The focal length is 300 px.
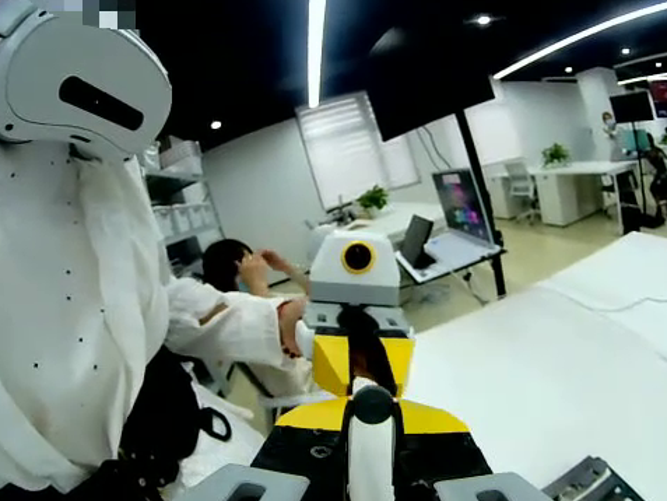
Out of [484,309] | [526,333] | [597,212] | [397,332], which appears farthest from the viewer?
[597,212]

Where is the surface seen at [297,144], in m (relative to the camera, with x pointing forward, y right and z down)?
(4.350, -0.582, -1.621)

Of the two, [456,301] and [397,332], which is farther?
[456,301]

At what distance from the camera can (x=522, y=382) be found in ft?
1.30

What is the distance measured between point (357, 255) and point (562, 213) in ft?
12.95

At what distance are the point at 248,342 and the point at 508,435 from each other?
387mm

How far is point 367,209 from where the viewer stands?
3198 millimetres

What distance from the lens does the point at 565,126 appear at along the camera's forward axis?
4.15m

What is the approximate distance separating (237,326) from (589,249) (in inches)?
128.14

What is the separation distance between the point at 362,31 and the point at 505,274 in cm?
306.5

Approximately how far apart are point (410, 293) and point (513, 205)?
2.54 meters

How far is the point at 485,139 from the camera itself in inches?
169.82

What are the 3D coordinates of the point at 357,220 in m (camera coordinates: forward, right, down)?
(3.157, 0.253, -0.321)

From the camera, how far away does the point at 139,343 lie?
0.16 m

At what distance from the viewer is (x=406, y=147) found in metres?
4.44

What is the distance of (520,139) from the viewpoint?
167.55 inches

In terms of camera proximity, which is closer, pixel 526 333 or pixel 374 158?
pixel 526 333

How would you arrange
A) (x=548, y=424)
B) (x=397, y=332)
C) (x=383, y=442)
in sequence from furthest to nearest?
(x=383, y=442) > (x=548, y=424) > (x=397, y=332)

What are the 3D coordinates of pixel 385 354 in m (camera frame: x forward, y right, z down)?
(0.185, 0.033, 0.069)

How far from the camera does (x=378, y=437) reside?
1.355 feet

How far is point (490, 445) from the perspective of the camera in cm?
31.1

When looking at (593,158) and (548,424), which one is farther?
(593,158)

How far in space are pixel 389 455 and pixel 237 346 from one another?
0.917 ft
